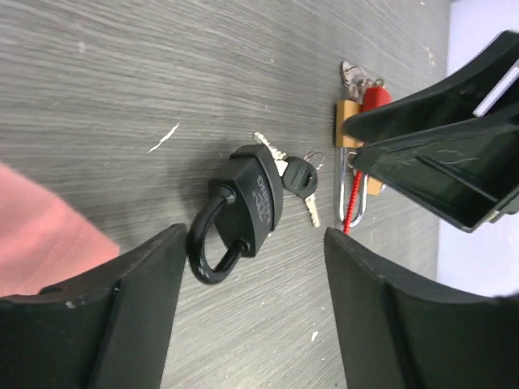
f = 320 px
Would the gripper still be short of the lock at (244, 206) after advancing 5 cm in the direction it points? no
